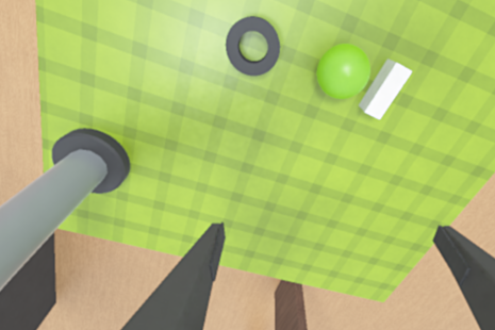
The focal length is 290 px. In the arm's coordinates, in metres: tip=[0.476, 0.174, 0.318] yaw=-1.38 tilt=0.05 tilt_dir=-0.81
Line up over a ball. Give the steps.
Ball: at (343, 71)
Where the gripper would land: (290, 84)
Offset right in the image ≈ 0.049 m
Offset up in the image ≈ 0.025 m
Image right, in the arm's axes = (cos(yaw), sin(yaw)) = (cos(-1.38), sin(-1.38)) = (0.190, -0.982)
Image up, in the arm's axes = (-sin(yaw), cos(yaw)) = (0.982, 0.190)
Move = offset right * image right + offset up * image up = 0.049 * (0.190, -0.982) + 0.025 * (0.982, 0.190) = (0.034, -0.043) m
Target = tip + move = (0.476, 0.174) + (0.034, -0.043) = (0.510, 0.131) m
Length of the move = sqrt(0.034^2 + (-0.043)^2) = 0.055 m
Lined up before moving (within 0.02 m)? 0.055 >= 0.02, so no
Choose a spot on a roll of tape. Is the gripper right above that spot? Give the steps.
Roll of tape: at (249, 64)
Where the gripper would land: (290, 84)
Offset right in the image ≈ -0.047 m
Offset up in the image ≈ 0.025 m
Image right, in the arm's axes = (cos(yaw), sin(yaw)) = (cos(-1.38), sin(-1.38)) = (0.190, -0.982)
Image up, in the arm's axes = (-sin(yaw), cos(yaw)) = (0.982, 0.190)
Move = offset right * image right + offset up * image up = -0.047 * (0.190, -0.982) + 0.025 * (0.982, 0.190) = (0.016, 0.051) m
Target = tip + move = (0.476, 0.174) + (0.016, 0.051) = (0.492, 0.225) m
Length of the move = sqrt(0.016^2 + 0.051^2) = 0.053 m
Lined up (within 0.02 m)? 0.053 >= 0.02, so no
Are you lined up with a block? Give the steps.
Block: at (384, 88)
Where the gripper would land: (290, 84)
Offset right in the image ≈ 0.104 m
Offset up in the image ≈ 0.002 m
Image right, in the arm's axes = (cos(yaw), sin(yaw)) = (cos(-1.38), sin(-1.38)) = (0.190, -0.982)
Image up, in the arm's axes = (-sin(yaw), cos(yaw)) = (0.982, 0.190)
Move = offset right * image right + offset up * image up = 0.104 * (0.190, -0.982) + 0.002 * (0.982, 0.190) = (0.022, -0.102) m
Target = tip + move = (0.476, 0.174) + (0.022, -0.102) = (0.498, 0.072) m
Length of the move = sqrt(0.022^2 + (-0.102)^2) = 0.104 m
Lined up (within 0.02 m)? 0.104 >= 0.02, so no
